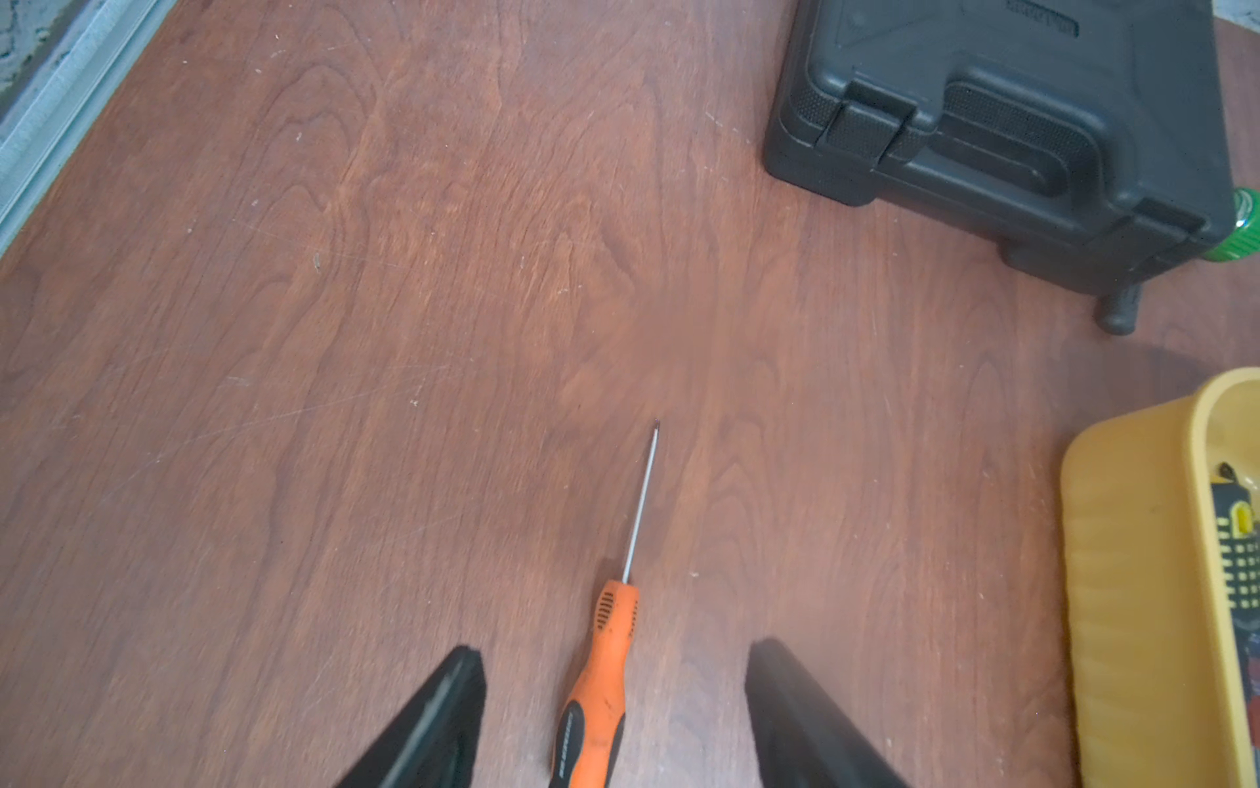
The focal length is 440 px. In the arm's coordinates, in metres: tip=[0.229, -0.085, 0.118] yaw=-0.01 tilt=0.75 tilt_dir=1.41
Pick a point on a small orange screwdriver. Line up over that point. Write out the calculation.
Small orange screwdriver: at (614, 628)
Where the gripper would land: (588, 592)
Error right in the image: about 0.010 m
Error up in the image: about -0.012 m
Image right, in the arm's axes = (cos(yaw), sin(yaw)) = (cos(-0.01), sin(-0.01)) = (1.000, -0.010)
Image up, in the arm's axes = (-sin(yaw), cos(yaw)) = (0.010, 1.000)
Move = error right * image right + error up * image up = 0.010 * (1.000, -0.010) + (-0.012) * (0.010, 1.000) = (0.010, -0.012) m
New position = tip + move = (0.229, -0.085) + (0.010, -0.012) = (0.239, -0.097) m
Distance to move = sqrt(0.010^2 + (-0.012)^2) = 0.016 m
Lined up before moving (within 0.02 m)? 0.016 < 0.02, so yes
